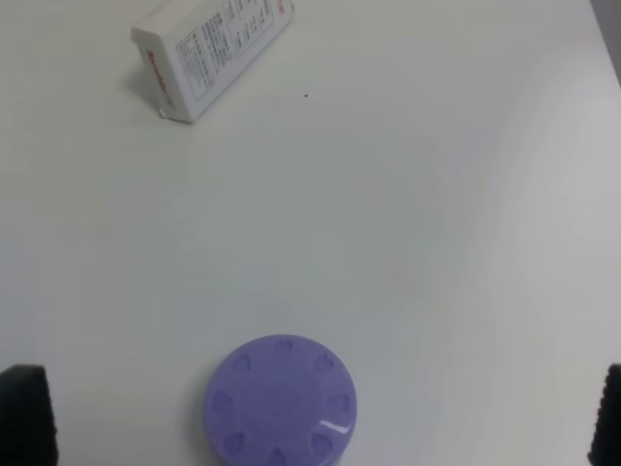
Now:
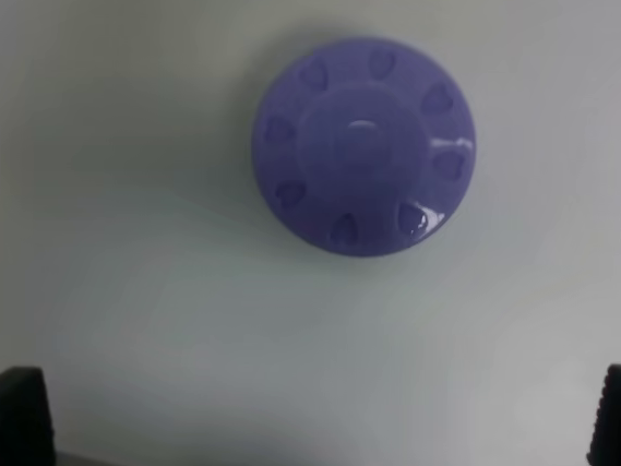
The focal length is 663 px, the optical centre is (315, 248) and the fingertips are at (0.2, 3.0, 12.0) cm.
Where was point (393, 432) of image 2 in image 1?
out of view
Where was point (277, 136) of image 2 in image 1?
[220, 405]
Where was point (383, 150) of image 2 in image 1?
[294, 398]
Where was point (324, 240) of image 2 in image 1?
out of view
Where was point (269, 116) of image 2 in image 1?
[213, 393]
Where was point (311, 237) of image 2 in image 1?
out of view
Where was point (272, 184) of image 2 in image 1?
[219, 440]
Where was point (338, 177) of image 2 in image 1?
[266, 423]
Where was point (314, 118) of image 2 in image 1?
[245, 387]
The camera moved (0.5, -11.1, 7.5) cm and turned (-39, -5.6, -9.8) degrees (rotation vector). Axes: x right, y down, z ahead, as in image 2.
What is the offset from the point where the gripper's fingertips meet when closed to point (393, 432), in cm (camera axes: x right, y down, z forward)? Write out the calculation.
Match in image 1: out of view, so can't triangulate
Estimated depth ≈ 23.5 cm
Right of the camera = (x - centre x) · depth / focal length = (393 - 315) · 23.5 / 663 = 2.8 cm
Down from the camera = (y - centre y) · depth / focal length = (432 - 248) · 23.5 / 663 = 6.5 cm
From the fingertips = (right, down, depth) - fingertips = (2.8, 6.5, 23.5) - (0.2, 3.0, 12.0) = (2.6, 3.5, 11.5) cm
Between the fingers? no
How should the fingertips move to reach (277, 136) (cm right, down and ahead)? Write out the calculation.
Match in image 1: (220, 405)
Lens distortion: small
Without the rotation = (220, 405) rotated by (39, 5.6, 9.8) degrees = (297, -83)
Parallax in y = -83 - 136 = -219 px
Pixels from centre = -83 - 248 = -331 px
Depth = (focal length · move down - pixels from centre · move ahead) / parallax = (663 · (-11.1) - (-331) · 7.5) / (-219) = (-7359.3 - (-2482.5)) / (-219) = -4876.8 / (-219) = 22.3 cm
Right of the camera = (x - centre x) · depth / focal length = (277 - 315) · 22.3 / 663 = -1.3 cm
Down from the camera = (y - centre y) · depth / focal length = (136 - 248) · 22.3 / 663 = -3.8 cm
From the fingertips = (right, down, depth) - fingertips = (-1.3, -3.8, 22.3) - (0.2, 3.0, 12.0) = (-1.5, -6.8, 10.3) cm
Between the fingers? no
